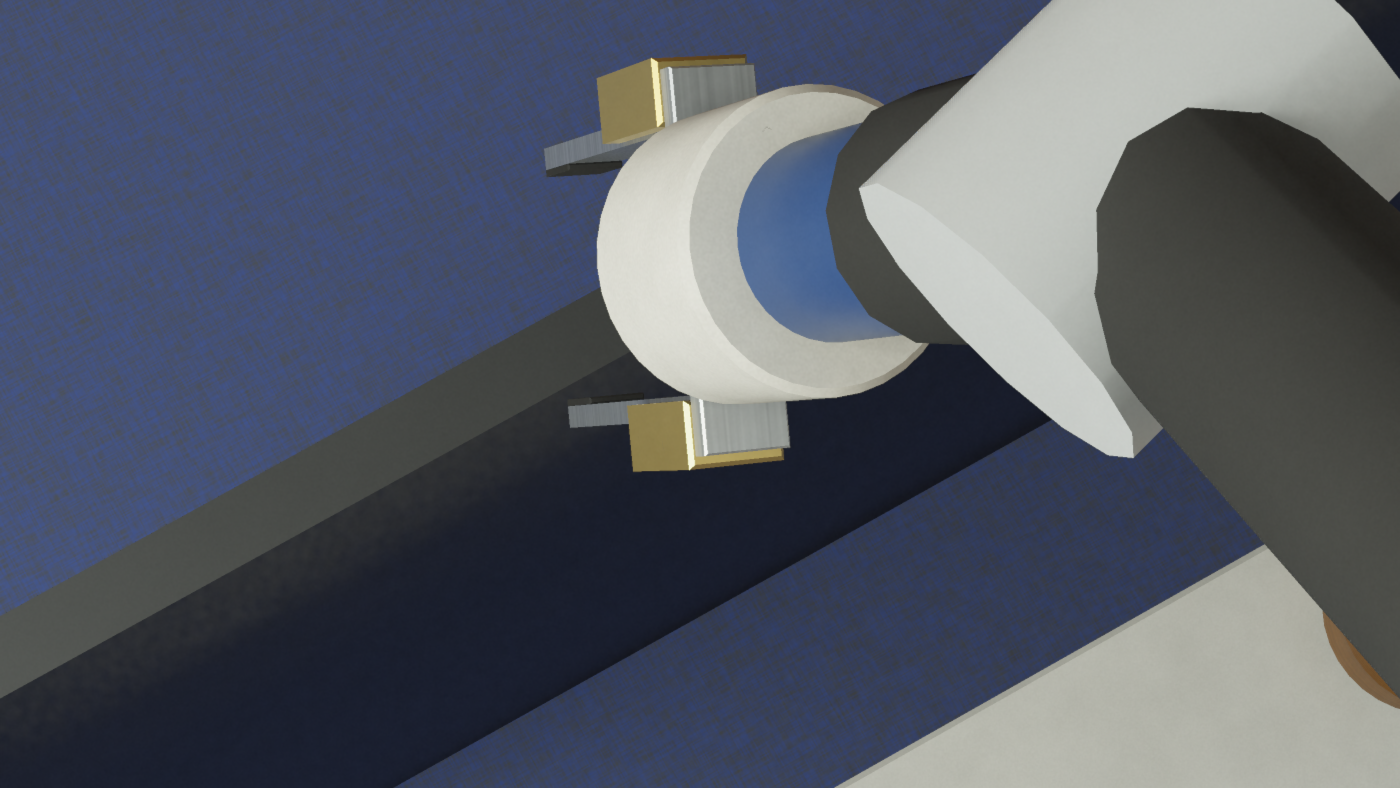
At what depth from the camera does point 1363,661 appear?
102.4cm

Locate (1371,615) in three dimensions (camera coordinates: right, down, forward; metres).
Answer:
(0.090, 0.030, 0.392)

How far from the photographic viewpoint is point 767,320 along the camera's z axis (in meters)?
0.59

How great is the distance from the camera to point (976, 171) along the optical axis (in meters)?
0.46

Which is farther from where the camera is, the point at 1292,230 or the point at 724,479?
the point at 724,479

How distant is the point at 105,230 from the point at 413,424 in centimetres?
107.3

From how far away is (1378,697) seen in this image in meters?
1.05

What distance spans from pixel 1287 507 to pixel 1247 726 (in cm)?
66.3

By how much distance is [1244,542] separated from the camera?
5.896 ft

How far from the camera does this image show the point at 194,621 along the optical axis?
2.771ft

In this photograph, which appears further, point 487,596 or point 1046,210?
point 487,596

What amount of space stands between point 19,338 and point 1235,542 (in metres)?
0.77

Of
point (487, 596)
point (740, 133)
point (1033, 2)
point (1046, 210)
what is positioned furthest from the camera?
point (1033, 2)

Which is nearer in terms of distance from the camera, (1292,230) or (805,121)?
(1292,230)

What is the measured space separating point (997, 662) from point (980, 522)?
8.7 cm

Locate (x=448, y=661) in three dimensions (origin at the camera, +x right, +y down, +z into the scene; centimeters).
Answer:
(-11.1, 11.8, 129.1)

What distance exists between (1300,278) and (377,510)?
1.482 feet

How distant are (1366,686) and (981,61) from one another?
34.05 inches

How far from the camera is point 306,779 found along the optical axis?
4.748 feet

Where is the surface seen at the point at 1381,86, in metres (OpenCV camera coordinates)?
(0.109, -0.049, 0.465)

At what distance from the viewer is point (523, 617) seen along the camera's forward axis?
128.5 centimetres

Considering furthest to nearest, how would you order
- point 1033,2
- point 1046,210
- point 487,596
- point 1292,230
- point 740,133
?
point 1033,2
point 487,596
point 740,133
point 1046,210
point 1292,230

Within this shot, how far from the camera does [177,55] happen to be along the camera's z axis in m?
1.85
